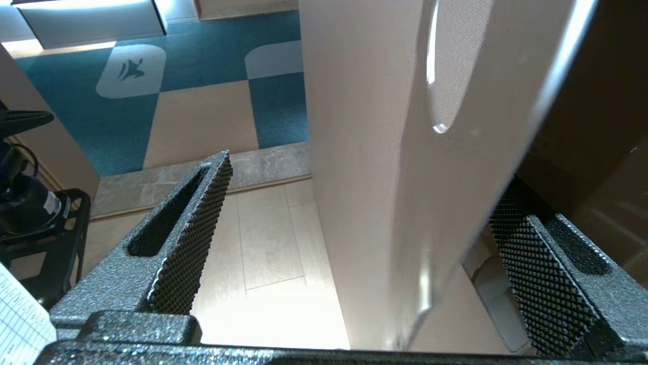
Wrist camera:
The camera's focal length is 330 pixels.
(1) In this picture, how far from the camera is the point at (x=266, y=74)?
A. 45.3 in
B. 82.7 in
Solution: B
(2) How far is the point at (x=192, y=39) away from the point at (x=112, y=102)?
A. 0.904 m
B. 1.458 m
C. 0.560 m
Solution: A
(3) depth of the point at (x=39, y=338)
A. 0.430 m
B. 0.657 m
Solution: A
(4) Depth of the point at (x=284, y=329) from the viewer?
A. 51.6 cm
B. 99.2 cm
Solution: B
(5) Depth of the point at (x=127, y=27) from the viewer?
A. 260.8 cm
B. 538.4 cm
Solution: A
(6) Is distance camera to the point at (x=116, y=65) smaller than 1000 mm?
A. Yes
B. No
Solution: B
